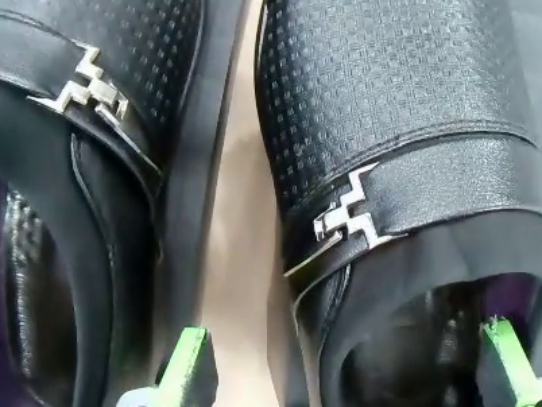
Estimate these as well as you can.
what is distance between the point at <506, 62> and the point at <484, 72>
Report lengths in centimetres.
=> It's about 1.3 centimetres.
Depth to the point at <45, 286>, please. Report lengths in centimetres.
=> 16.5 centimetres, roughly.
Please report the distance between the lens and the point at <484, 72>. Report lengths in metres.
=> That's 0.134 metres.
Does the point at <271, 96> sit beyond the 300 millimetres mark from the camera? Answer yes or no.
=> No.
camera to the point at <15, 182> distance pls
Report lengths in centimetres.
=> Roughly 10.7 centimetres from the viewpoint.
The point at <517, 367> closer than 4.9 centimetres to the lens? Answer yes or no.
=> No.
